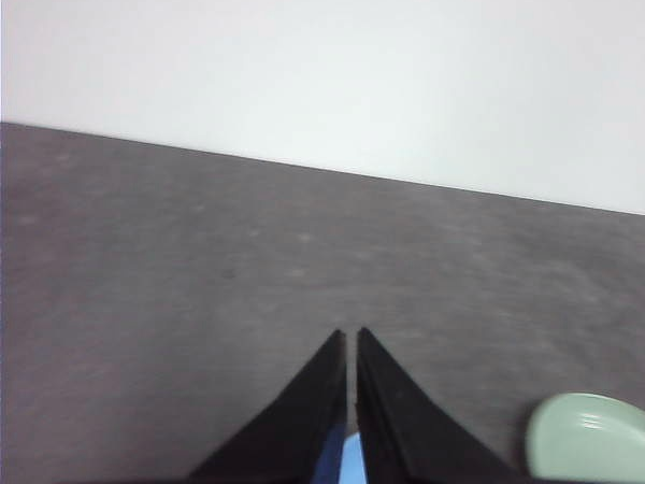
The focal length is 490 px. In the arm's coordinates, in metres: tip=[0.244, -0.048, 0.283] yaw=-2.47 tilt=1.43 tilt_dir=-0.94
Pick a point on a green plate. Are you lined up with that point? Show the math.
Green plate: pixel (584, 436)
Going straight down, the gripper lands: below the image
Error right in the image ~ 0.289 m
Error up in the image ~ 0.220 m
Image right, in the arm's axes = (cos(yaw), sin(yaw)) = (cos(-2.47), sin(-2.47)) = (-0.783, -0.622)
Image up, in the arm's axes = (-sin(yaw), cos(yaw)) = (0.622, -0.783)
Move = error right * image right + error up * image up = 0.289 * (-0.783, -0.622) + 0.220 * (0.622, -0.783) = (-0.089, -0.352) m
Goal = tip + move = (0.244, -0.048) + (-0.089, -0.352) = (0.155, -0.400) m
Length of the move = sqrt((-0.089)**2 + (-0.352)**2) = 0.363 m
Lined up (within 0.02 m)? 0.363 >= 0.02, so no
